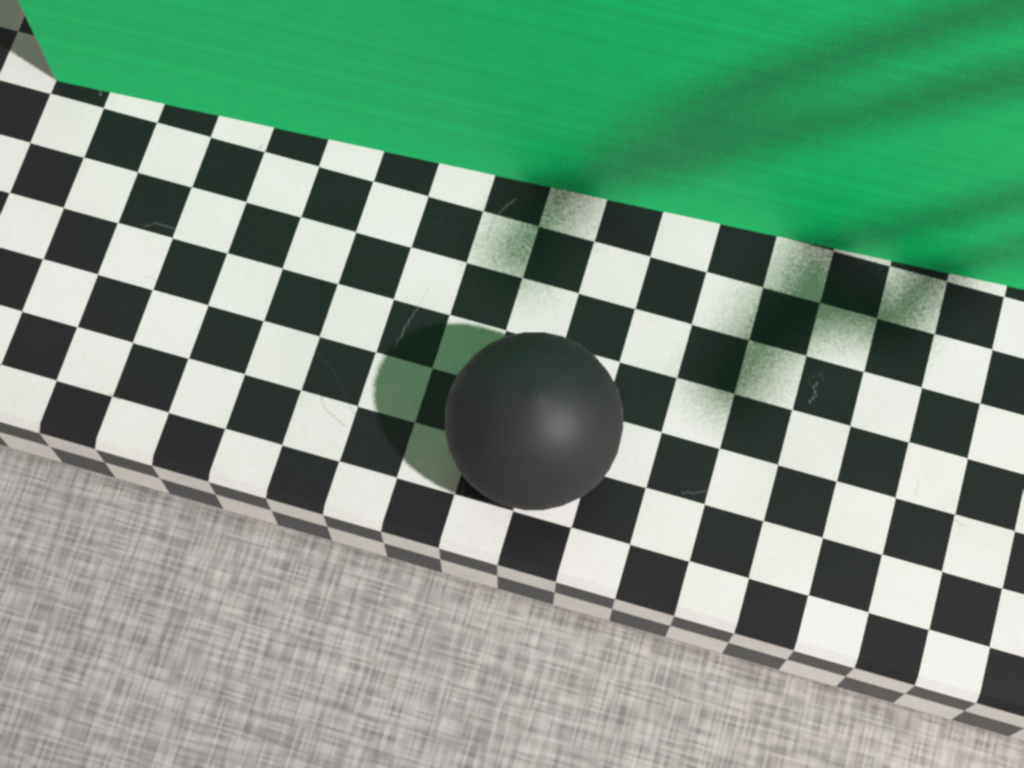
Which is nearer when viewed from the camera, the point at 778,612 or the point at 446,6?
the point at 446,6

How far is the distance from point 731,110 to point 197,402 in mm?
144

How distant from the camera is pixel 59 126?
47.5cm

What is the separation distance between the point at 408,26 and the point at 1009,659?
19.6cm

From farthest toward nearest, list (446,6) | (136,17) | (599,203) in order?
(599,203)
(136,17)
(446,6)

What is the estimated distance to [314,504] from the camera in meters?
0.445

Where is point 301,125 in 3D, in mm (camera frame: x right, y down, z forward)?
(-52, -64, 470)

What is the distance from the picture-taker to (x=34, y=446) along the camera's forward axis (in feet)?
1.533

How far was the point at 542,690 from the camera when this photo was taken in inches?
46.68

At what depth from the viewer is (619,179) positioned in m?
0.456

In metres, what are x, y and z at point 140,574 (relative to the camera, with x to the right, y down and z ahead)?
(-0.236, 0.121, 1.208)

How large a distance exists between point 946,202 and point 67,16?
0.679ft

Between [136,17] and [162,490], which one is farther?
[162,490]

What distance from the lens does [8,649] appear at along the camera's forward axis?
46.95 inches

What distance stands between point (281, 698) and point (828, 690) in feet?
1.120

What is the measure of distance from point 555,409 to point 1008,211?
112 mm

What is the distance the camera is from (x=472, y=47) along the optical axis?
411mm

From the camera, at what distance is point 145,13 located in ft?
1.418

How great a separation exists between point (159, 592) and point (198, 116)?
769 mm

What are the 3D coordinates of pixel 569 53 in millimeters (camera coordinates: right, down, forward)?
(12, -70, 404)

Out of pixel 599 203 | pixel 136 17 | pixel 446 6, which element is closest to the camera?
pixel 446 6

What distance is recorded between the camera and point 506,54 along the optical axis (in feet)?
1.347
